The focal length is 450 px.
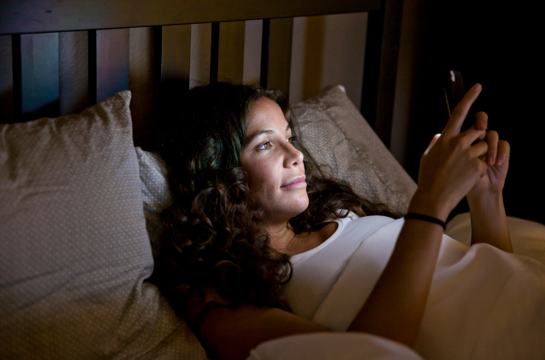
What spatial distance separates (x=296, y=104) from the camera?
142cm

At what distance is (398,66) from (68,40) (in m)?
1.44

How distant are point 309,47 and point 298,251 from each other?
120cm

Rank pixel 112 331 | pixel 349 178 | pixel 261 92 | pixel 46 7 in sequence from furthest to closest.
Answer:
1. pixel 349 178
2. pixel 261 92
3. pixel 46 7
4. pixel 112 331

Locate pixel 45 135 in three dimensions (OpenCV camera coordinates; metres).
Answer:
(-0.41, -0.08, 0.81)

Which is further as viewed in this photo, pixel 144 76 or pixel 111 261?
pixel 144 76

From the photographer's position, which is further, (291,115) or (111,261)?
(291,115)

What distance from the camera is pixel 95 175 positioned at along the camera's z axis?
81cm

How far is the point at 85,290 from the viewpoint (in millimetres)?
757

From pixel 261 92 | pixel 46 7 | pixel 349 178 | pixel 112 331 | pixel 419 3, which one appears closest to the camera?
pixel 112 331

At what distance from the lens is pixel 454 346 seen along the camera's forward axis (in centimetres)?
79

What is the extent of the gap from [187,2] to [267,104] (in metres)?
0.36

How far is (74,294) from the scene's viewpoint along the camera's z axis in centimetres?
75

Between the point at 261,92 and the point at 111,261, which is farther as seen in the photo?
the point at 261,92

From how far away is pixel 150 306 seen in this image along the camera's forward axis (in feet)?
2.74

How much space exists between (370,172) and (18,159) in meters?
1.00

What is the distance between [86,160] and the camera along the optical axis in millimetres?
811

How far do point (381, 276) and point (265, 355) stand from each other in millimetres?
233

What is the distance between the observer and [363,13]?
83.0 inches

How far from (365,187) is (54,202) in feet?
3.01

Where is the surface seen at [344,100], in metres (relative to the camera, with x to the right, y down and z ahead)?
(0.25, -0.28, 1.54)

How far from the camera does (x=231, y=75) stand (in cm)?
139

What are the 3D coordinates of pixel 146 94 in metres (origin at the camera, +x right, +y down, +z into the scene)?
(-0.35, -0.24, 1.25)
